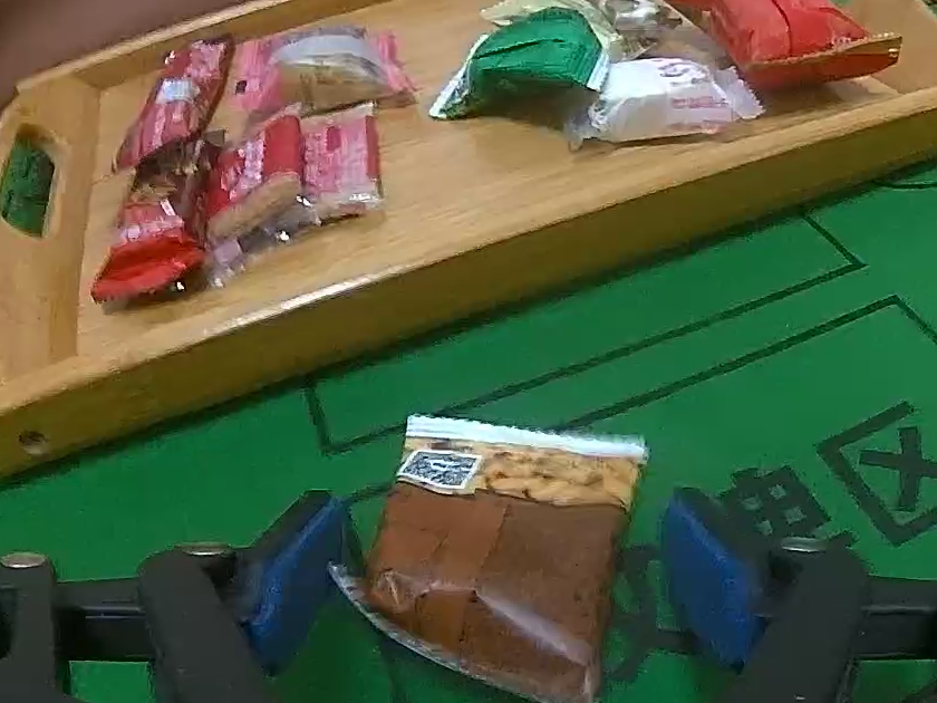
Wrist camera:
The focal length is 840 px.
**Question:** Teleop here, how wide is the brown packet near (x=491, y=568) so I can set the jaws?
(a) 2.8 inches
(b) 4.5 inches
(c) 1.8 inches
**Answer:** (c)

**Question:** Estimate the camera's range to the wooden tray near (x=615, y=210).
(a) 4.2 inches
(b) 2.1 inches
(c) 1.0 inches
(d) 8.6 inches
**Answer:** (d)

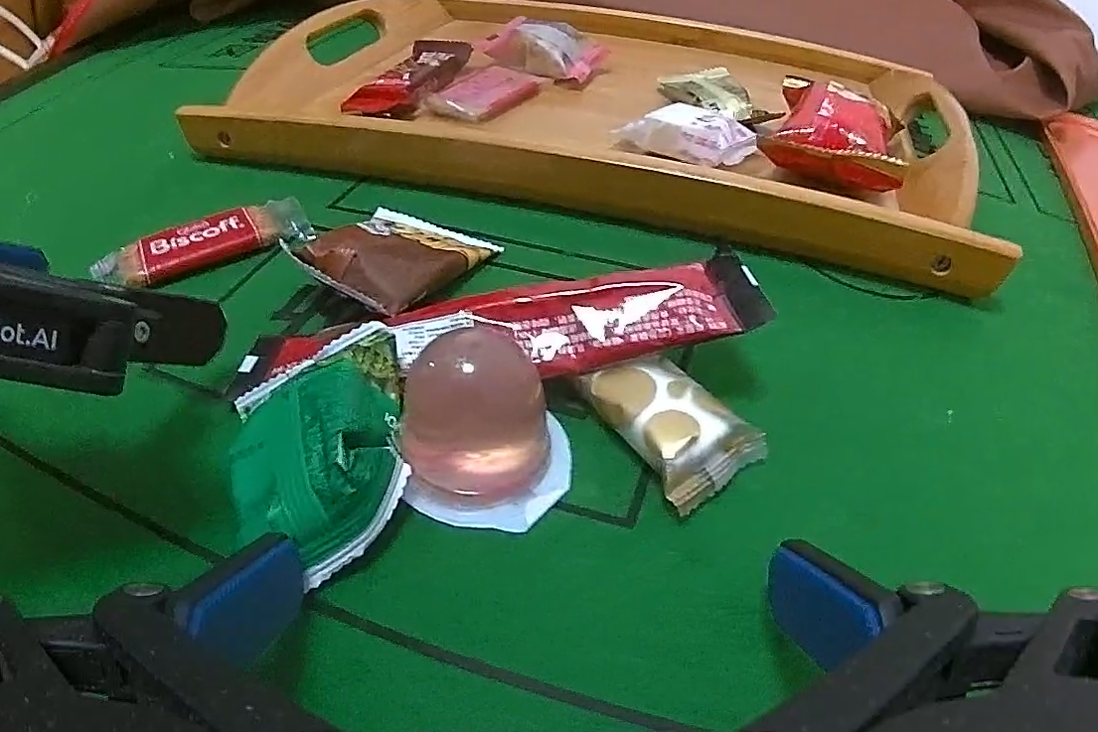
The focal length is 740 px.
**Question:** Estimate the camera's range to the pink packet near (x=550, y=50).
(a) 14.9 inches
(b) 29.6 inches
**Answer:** (a)

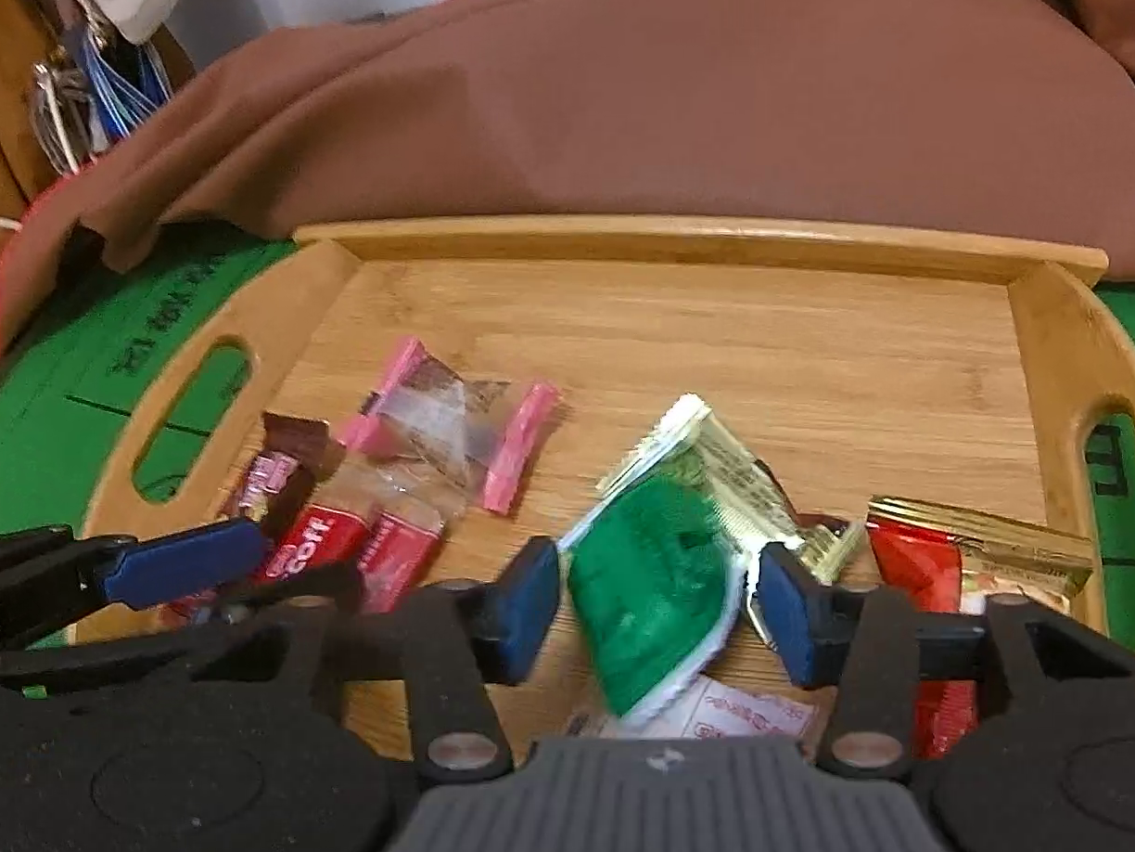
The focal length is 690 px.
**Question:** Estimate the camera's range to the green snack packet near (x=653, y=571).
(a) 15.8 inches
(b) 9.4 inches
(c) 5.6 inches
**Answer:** (c)

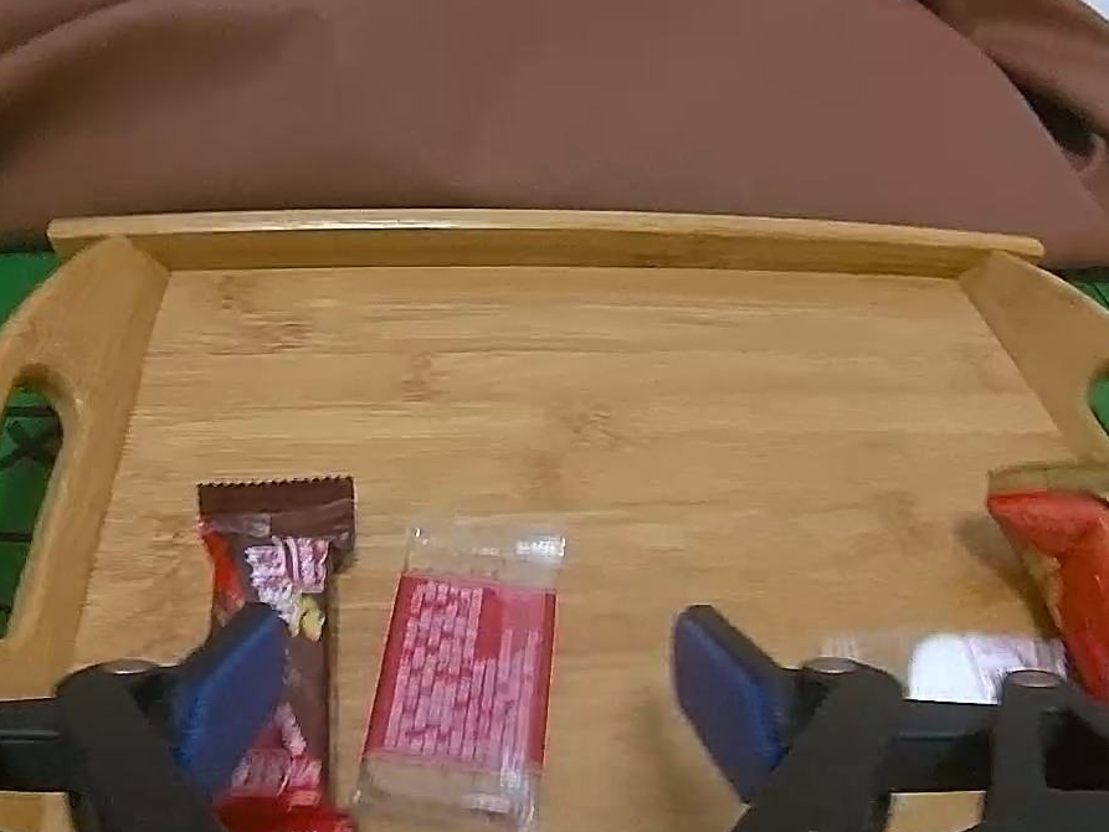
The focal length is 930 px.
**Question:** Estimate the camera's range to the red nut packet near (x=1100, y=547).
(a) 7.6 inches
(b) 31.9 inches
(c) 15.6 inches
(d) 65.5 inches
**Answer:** (a)

